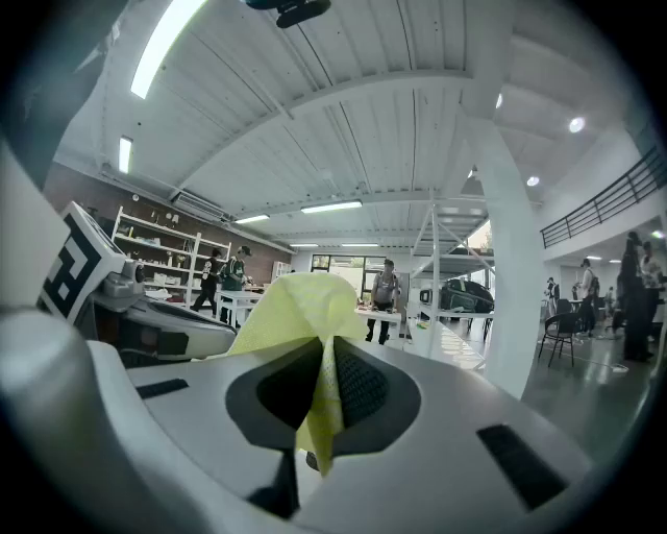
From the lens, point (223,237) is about 4.41m away.
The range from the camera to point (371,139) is 1.64m.
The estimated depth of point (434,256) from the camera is 1.06m.
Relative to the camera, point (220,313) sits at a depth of 2.54m.
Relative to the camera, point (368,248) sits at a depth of 5.24m.
